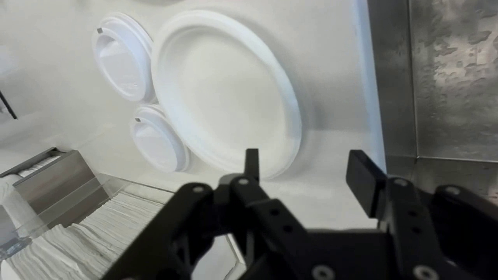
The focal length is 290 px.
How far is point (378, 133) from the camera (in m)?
0.199
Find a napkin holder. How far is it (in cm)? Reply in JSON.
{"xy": [62, 175], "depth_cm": 53.5}
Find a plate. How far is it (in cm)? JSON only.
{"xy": [229, 93], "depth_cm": 23.6}
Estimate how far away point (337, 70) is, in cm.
18.0
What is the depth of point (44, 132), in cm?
61.6
